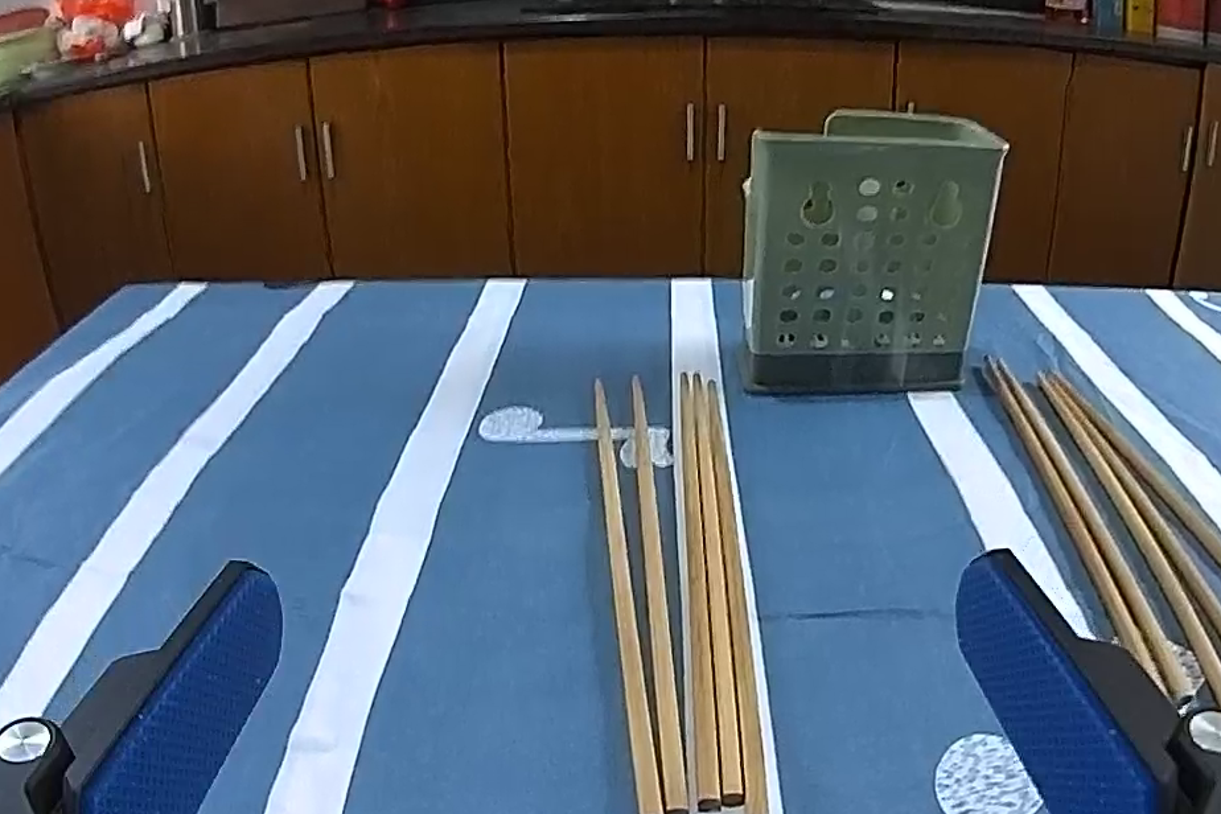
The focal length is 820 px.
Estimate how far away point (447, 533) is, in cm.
33.7
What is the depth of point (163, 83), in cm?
143.9
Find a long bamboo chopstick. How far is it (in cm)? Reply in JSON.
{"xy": [604, 434], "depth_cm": 40.4}
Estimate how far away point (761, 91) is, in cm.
150.5
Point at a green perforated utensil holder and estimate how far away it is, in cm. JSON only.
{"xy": [868, 213], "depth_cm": 39.8}
